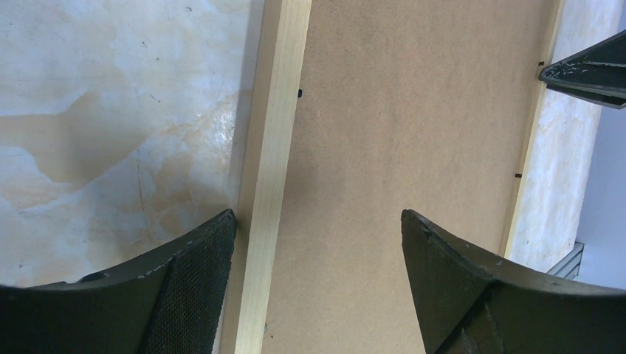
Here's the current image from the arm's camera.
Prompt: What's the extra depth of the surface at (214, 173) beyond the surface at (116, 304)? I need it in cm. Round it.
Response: 8 cm

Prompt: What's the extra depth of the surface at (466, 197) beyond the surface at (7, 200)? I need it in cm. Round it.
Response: 19 cm

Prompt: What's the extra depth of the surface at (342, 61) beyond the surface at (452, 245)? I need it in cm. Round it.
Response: 7 cm

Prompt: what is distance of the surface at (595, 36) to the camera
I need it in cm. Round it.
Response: 48 cm

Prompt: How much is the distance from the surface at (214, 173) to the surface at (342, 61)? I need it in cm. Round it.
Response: 9 cm

